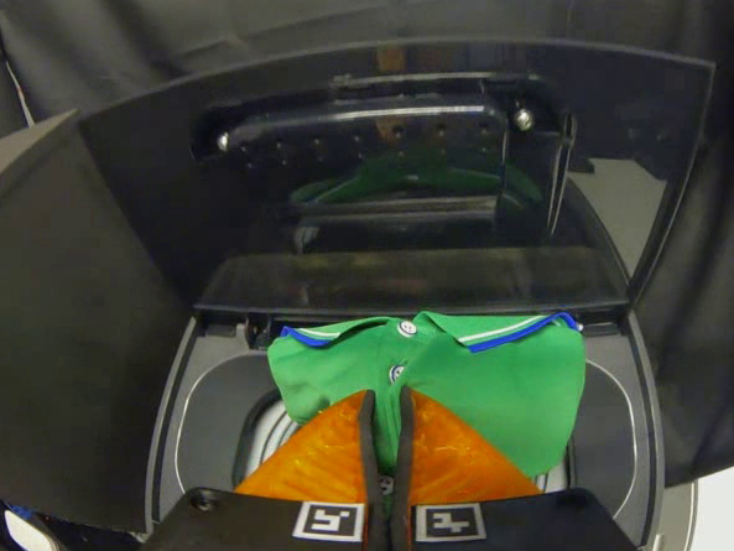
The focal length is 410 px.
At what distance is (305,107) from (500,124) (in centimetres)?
9.5

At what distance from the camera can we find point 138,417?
27.4 cm

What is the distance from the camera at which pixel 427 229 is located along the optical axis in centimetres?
23.0

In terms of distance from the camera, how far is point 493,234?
0.743ft

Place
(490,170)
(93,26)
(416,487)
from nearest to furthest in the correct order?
(416,487), (490,170), (93,26)

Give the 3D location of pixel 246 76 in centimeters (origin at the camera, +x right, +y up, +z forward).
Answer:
(-6.1, 10.9, 16.9)

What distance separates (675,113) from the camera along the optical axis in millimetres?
145

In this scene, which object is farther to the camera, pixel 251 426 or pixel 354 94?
pixel 251 426

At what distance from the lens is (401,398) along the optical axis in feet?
0.456

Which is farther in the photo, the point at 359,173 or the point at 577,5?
the point at 577,5

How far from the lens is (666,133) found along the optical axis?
0.509ft

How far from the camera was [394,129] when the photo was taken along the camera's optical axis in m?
0.177

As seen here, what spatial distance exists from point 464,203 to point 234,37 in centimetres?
68.4

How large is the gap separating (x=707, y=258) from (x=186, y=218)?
1005 millimetres

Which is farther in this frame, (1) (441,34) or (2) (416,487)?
(1) (441,34)

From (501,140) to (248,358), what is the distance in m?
0.265

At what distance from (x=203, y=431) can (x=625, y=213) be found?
1.164 feet

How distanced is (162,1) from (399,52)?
755mm

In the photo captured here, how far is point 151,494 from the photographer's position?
228 mm

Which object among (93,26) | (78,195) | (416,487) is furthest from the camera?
(93,26)

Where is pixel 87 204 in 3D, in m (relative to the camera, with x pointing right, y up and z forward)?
(-0.211, 0.053, 0.246)

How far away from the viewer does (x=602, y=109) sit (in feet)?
0.506

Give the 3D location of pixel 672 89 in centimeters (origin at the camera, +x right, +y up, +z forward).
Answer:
(15.0, 10.1, 13.6)
